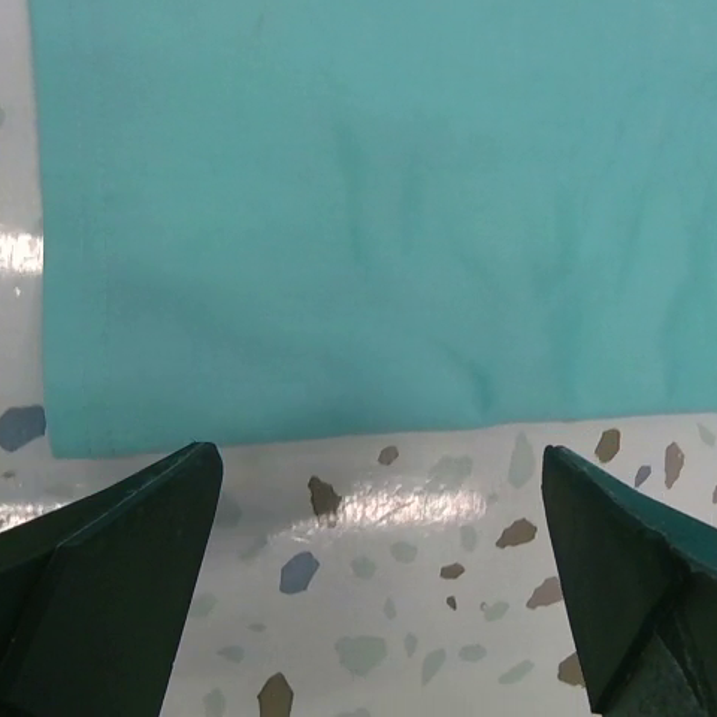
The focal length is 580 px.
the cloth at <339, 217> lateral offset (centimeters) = 1.7 left
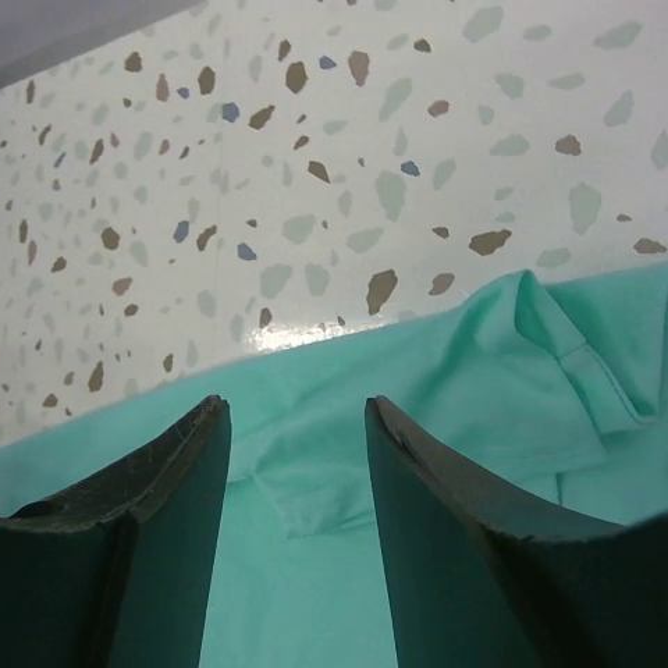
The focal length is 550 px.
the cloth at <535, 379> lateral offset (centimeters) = 10.2 right
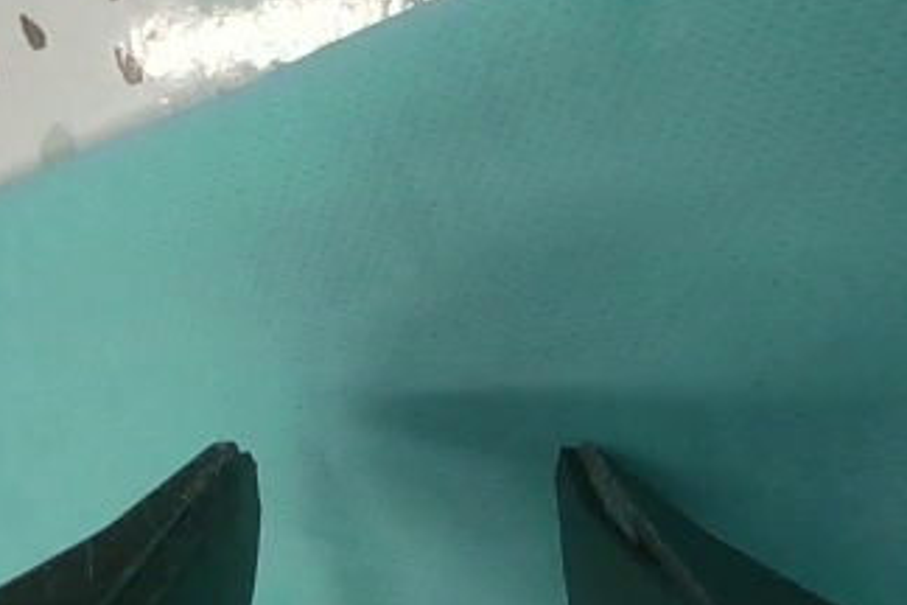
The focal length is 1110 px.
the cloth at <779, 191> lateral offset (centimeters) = 4.3 right
